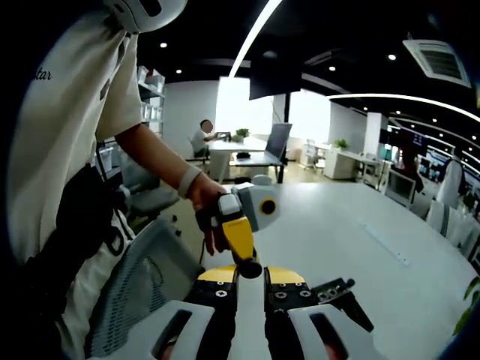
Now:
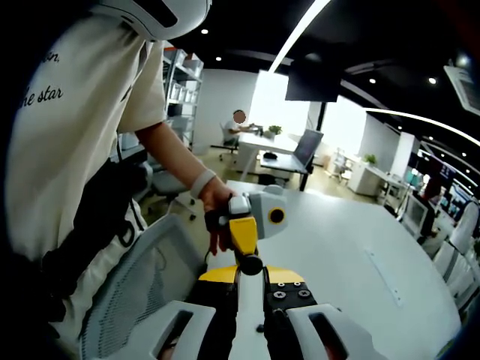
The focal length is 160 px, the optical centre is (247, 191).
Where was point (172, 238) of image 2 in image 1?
[164, 245]
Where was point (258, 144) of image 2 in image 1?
[229, 149]
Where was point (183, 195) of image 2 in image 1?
[165, 212]
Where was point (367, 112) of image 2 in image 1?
[330, 100]
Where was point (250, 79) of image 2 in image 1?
[212, 87]
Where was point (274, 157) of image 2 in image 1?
[248, 156]
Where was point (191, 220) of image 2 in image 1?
[177, 235]
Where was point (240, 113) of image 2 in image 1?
[206, 123]
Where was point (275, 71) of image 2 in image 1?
[235, 75]
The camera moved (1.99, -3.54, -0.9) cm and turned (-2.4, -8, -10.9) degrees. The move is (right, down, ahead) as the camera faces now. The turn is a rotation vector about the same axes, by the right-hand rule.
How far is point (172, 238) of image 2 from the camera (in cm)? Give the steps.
In image 1: (164, 245)
Lens distortion: too large to triangulate
Depth by eye ~ 28.7 cm
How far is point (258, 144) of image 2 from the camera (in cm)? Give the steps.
In image 1: (229, 149)
Lens distortion: small
Without the rotation = (229, 149) rotated by (2.4, 8, 10.9) degrees = (260, 141)
Parallax in y = 141 - 144 = -3 px, too small to triangulate
Depth by eye ~ 221.9 cm
